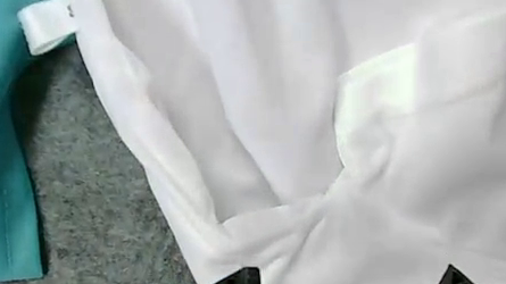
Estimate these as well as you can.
Q1. please estimate depth for the white cloth shirt
(a) 34 centimeters
(b) 18 centimeters
(c) 124 centimeters
(d) 65 centimeters
A1. (b) 18 centimeters

Q2. Can you tell whether the small white woven cloth label is broader than 4 centimeters?
(a) No
(b) Yes
A2. (a) No

Q3. Report the point-to-point distance between the small white woven cloth label located at x=44, y=25 and the white cloth shirt located at x=407, y=136.
(a) 13 centimeters
(b) 8 centimeters
(c) 5 centimeters
(d) 20 centimeters
A3. (a) 13 centimeters

